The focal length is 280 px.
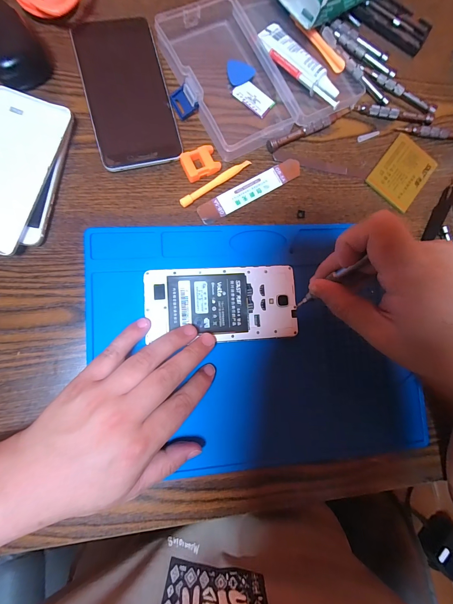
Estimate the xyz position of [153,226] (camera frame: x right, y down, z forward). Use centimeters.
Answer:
(-7.0, -7.2, 26.4)

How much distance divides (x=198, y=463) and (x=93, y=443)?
0.096 metres

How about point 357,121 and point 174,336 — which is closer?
point 174,336

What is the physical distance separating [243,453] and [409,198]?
1.030 feet

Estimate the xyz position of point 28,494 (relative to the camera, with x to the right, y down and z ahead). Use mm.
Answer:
(-133, 129, 185)

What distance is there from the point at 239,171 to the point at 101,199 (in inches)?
5.40

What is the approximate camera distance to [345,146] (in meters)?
0.300

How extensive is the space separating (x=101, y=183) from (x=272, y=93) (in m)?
0.203

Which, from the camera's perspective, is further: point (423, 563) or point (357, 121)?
point (423, 563)

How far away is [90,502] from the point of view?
0.636 feet

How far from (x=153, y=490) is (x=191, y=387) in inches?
4.03

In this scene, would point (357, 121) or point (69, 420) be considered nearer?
point (69, 420)

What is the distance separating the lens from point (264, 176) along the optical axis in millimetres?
282

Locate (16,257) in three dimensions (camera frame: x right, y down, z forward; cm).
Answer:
(-18.7, -4.0, 24.5)

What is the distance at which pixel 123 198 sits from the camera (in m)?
0.265

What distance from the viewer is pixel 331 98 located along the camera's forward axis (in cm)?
28.2

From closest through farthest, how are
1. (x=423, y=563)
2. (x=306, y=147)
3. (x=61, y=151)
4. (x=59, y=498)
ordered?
(x=59, y=498) < (x=61, y=151) < (x=306, y=147) < (x=423, y=563)

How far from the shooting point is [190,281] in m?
0.257

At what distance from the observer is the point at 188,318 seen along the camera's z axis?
25.4 centimetres

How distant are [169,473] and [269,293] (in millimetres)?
176

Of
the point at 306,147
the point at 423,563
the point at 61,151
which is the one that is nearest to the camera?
the point at 61,151

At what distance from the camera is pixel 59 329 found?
247mm

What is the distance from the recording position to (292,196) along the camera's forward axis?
0.286m
